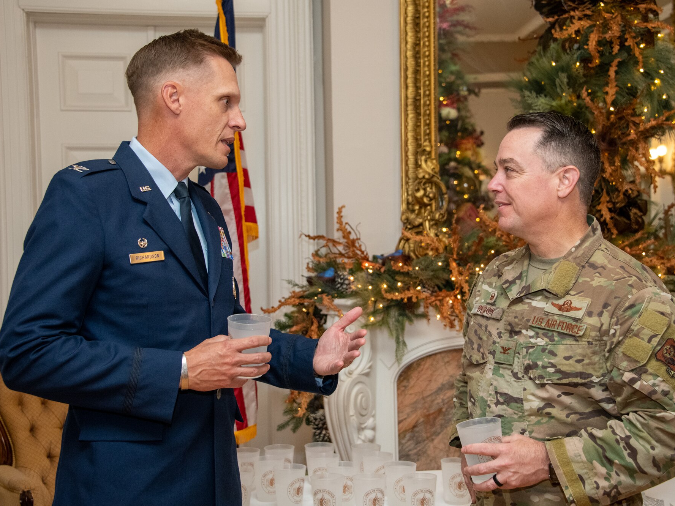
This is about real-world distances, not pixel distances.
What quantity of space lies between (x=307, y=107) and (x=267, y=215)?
0.64m

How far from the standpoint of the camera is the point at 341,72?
10.8 feet

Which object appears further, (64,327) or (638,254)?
(638,254)

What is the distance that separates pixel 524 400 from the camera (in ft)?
4.94

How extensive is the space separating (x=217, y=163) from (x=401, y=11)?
205 centimetres

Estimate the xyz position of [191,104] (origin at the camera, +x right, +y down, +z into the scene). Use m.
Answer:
(-0.36, -0.37, 1.55)

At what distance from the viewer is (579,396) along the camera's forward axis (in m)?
1.45

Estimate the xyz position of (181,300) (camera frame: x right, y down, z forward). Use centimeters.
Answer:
(-36, 11, 142)

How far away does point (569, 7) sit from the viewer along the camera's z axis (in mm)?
2988

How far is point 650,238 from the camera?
119 inches

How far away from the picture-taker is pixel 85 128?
348 centimetres

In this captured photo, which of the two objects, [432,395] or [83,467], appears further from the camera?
[432,395]

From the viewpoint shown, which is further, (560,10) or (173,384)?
(560,10)

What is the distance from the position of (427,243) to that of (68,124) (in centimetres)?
210

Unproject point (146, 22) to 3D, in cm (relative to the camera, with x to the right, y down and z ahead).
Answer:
(-106, -129, 347)

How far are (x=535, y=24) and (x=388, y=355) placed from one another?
1842 millimetres

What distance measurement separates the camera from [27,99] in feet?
11.0

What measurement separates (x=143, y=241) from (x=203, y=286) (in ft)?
0.57

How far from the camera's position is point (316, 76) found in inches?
141

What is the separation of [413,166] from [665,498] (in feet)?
6.33

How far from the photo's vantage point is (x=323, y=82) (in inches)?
139

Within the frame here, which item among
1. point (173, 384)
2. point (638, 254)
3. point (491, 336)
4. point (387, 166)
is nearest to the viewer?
point (173, 384)

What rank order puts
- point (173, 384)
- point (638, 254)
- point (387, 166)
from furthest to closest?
point (387, 166)
point (638, 254)
point (173, 384)
